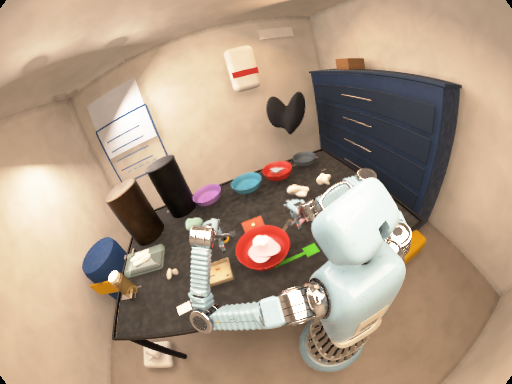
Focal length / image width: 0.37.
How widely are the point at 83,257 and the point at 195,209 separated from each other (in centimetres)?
164.0

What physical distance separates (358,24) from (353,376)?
3454 mm

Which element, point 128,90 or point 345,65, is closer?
point 345,65

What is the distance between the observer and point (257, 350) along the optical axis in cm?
115.9

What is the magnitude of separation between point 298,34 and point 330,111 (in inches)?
57.51

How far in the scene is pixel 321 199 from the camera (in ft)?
1.251

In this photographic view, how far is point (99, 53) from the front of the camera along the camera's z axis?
1.090m

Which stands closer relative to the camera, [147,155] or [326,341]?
[326,341]

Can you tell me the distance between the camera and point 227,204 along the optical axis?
1.525m

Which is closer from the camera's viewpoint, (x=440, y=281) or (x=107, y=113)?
(x=440, y=281)

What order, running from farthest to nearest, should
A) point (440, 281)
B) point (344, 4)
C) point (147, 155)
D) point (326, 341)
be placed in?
point (147, 155) > point (344, 4) > point (440, 281) > point (326, 341)

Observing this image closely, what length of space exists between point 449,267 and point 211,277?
7.313ft

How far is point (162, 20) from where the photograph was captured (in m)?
1.140

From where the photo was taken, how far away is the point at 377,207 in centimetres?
31.8

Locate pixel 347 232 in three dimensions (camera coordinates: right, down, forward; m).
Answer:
(0.158, 0.070, 0.297)

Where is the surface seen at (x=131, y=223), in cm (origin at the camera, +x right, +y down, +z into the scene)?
(-92.8, 23.5, 119.3)

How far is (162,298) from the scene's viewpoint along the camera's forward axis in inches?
35.98

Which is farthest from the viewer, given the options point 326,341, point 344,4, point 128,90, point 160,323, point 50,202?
point 128,90

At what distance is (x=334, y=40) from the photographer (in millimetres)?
1934

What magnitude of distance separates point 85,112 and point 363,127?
148.51 inches

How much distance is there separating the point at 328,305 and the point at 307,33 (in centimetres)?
341.0

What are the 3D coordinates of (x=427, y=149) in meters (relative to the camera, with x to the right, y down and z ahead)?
(1.333, -0.330, 1.023)

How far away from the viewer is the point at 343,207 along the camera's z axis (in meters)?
0.313
